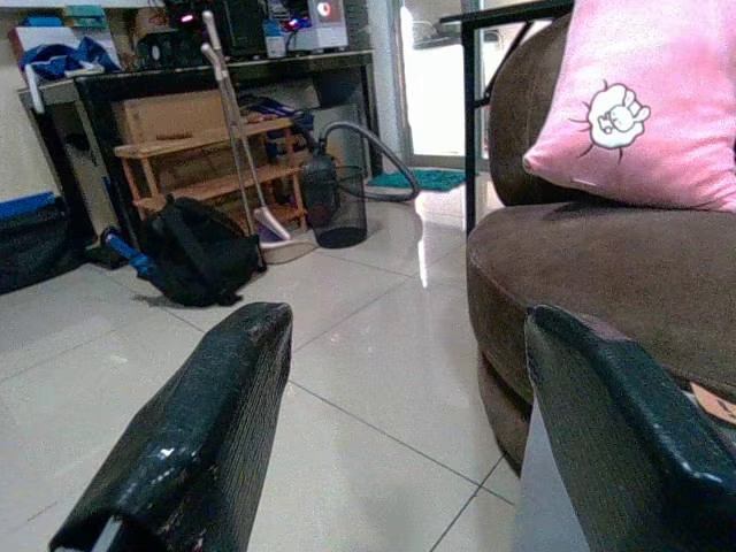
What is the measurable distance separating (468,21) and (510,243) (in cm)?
85.1

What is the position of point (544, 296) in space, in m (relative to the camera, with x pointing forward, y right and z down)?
(0.539, 0.197, 0.024)

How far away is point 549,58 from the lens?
74.0cm

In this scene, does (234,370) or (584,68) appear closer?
(234,370)

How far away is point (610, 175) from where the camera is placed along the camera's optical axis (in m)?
0.606

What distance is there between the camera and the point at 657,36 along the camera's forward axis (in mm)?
604

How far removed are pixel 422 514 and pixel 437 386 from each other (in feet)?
0.955

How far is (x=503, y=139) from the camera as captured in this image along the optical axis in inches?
30.57

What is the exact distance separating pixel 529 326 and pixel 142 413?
0.263ft

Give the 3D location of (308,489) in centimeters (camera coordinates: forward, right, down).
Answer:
(79.3, -11.0, 36.3)

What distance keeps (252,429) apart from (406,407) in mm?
895

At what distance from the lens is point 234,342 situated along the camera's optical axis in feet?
0.251

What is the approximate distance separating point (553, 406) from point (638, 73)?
2.128 feet

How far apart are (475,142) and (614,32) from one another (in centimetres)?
75.7

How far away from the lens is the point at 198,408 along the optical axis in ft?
0.204

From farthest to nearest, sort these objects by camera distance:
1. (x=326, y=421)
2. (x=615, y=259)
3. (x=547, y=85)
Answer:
(x=326, y=421), (x=547, y=85), (x=615, y=259)

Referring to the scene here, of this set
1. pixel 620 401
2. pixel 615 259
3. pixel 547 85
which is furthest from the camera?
pixel 547 85

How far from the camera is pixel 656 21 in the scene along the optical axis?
0.614m

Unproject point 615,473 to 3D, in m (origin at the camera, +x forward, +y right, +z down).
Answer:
(0.068, 0.035, 0.029)

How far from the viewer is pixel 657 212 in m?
0.604

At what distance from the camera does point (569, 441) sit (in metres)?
0.085

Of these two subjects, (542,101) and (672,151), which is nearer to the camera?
(672,151)

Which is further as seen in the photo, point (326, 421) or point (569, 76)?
point (326, 421)
